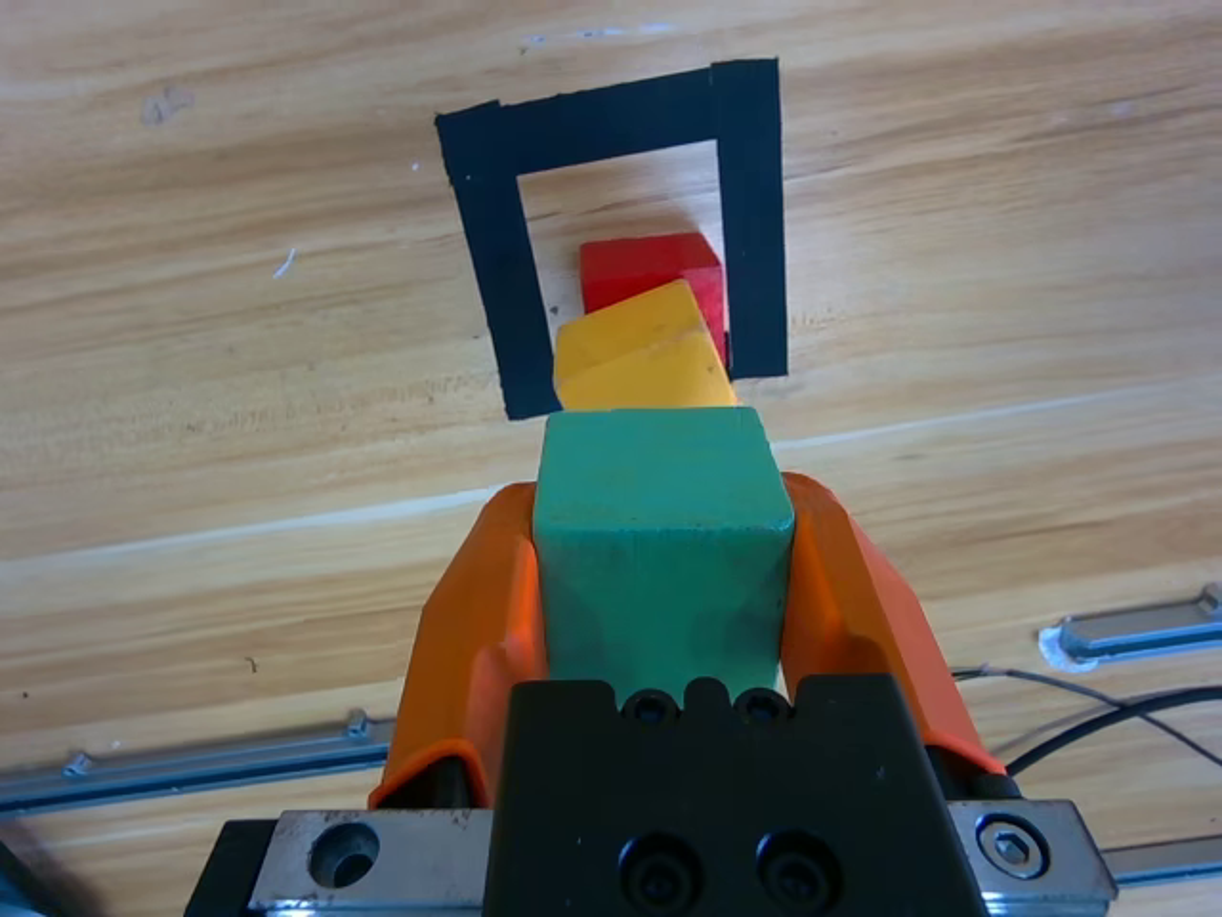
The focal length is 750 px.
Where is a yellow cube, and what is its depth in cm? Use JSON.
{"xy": [642, 352], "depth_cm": 17.8}
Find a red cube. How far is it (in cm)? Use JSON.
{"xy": [621, 268], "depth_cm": 21.4}
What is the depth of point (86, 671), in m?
0.326
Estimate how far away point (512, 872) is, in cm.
6.2
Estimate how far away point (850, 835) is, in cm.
6.4
